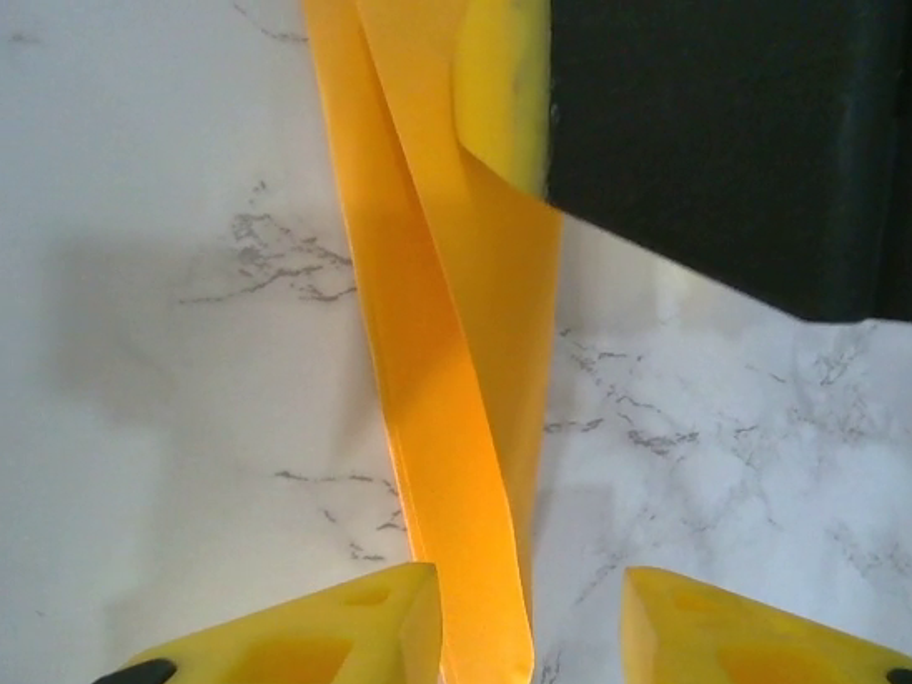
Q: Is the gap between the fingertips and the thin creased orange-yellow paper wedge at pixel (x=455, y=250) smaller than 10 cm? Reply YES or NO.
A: YES
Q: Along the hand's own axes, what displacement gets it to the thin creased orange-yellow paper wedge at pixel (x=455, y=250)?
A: left 1.3 cm, then up 4.1 cm, then forward 3.5 cm
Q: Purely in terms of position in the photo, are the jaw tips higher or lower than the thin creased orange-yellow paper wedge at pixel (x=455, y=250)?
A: lower
